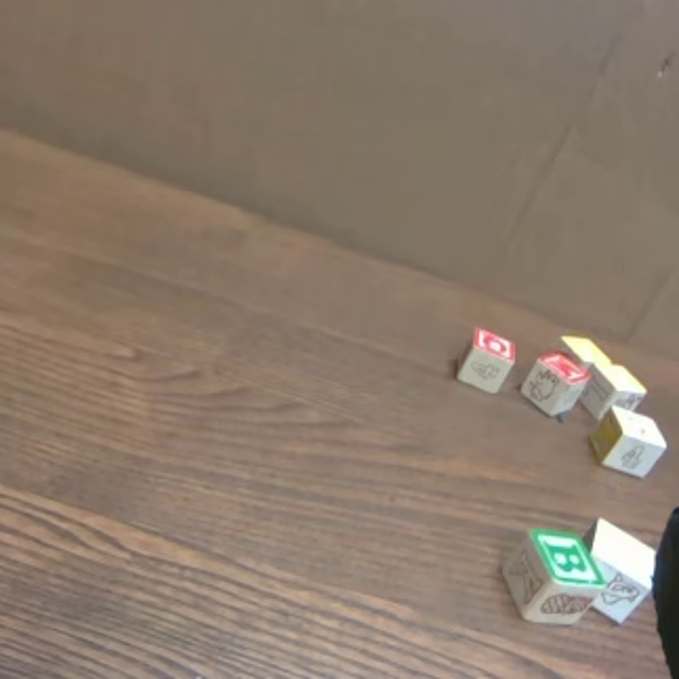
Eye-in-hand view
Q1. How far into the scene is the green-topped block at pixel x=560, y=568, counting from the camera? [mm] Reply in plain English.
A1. Looks like 311 mm.

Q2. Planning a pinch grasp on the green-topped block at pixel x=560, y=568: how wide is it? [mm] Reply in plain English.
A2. The green-topped block at pixel x=560, y=568: about 40 mm.

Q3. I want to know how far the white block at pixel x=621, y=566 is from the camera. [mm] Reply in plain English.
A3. Looks like 325 mm.

